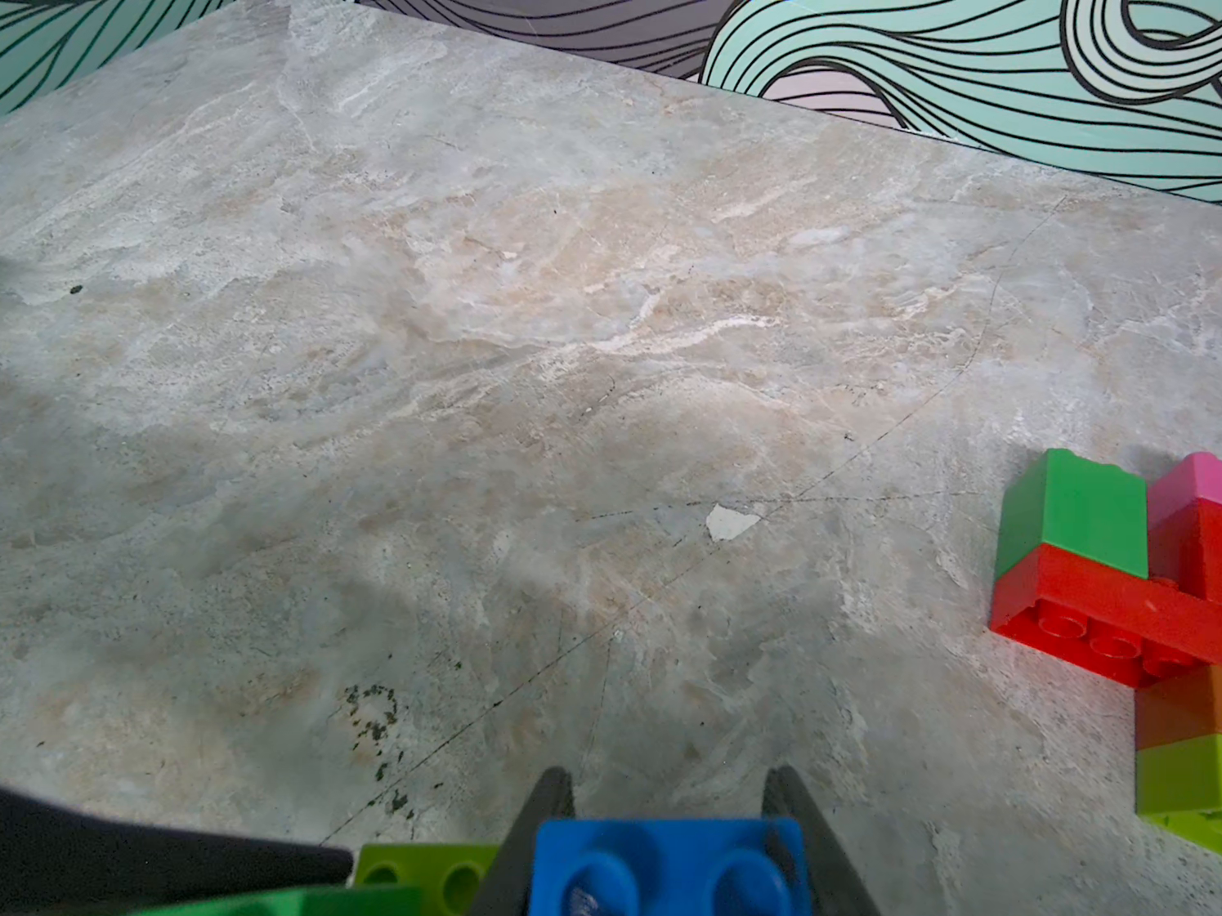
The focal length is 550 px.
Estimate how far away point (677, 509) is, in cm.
22.3
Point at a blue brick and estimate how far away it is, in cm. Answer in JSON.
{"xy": [655, 896], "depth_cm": 6.5}
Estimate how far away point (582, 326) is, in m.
0.275
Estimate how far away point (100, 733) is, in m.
0.175
